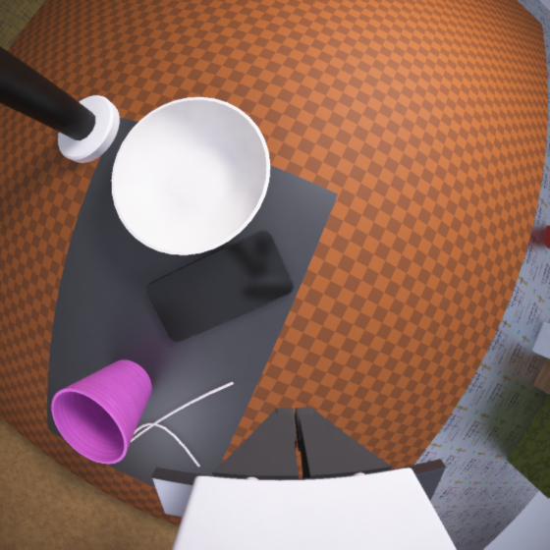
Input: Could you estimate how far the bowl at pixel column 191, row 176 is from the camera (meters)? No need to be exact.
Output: 0.29 m
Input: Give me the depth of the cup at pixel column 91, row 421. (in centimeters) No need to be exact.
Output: 25 cm
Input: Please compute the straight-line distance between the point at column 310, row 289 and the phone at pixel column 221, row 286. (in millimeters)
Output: 99 mm
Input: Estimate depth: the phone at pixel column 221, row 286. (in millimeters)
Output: 299 mm
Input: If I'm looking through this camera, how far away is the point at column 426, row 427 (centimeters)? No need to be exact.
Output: 34 cm
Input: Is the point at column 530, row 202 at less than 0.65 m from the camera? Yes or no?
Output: yes
